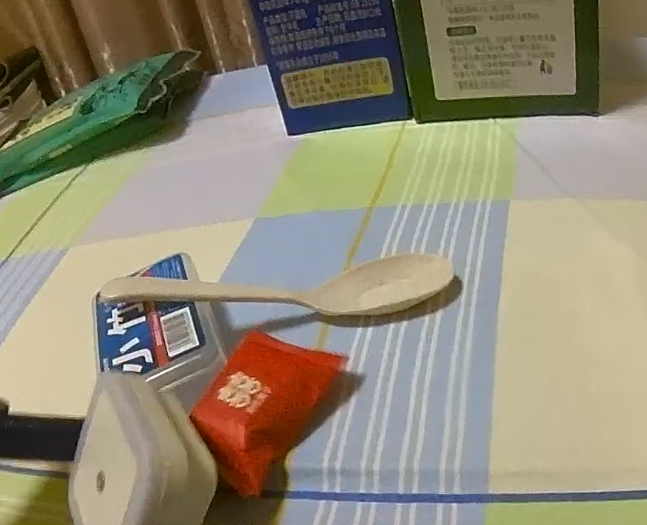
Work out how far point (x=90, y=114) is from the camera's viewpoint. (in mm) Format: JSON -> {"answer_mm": 487}
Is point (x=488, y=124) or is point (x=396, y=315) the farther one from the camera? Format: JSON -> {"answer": "point (x=488, y=124)"}
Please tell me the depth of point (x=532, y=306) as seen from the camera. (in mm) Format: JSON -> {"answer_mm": 245}
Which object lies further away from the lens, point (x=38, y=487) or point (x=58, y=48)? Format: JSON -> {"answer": "point (x=58, y=48)"}
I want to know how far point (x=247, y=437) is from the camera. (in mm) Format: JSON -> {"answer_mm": 203}
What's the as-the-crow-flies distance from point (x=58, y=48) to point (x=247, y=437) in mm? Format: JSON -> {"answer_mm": 1461}
